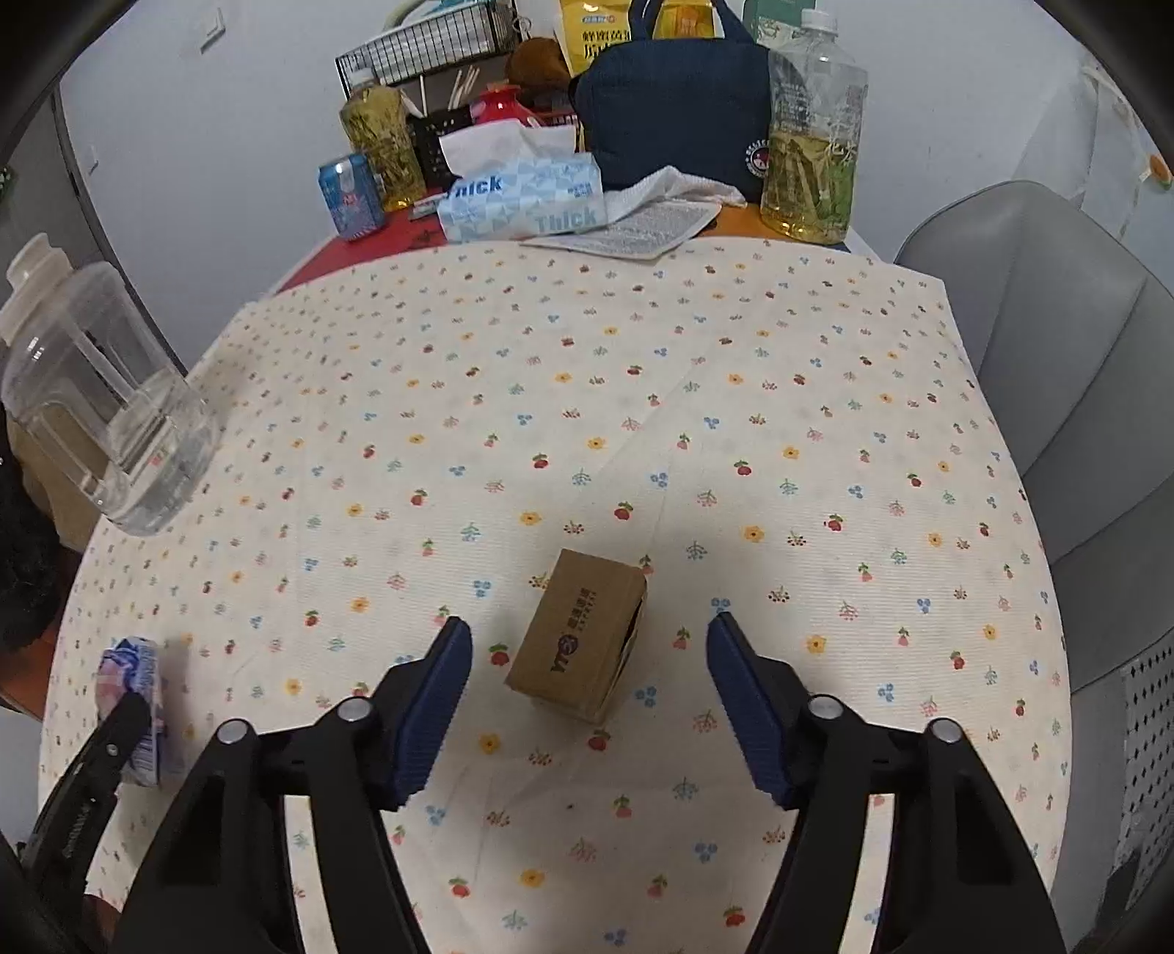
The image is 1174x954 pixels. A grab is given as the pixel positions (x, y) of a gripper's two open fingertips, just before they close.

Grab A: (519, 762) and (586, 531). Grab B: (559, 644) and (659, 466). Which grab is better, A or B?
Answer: A

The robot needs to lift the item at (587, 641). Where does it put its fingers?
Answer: [[517, 625], [658, 673]]

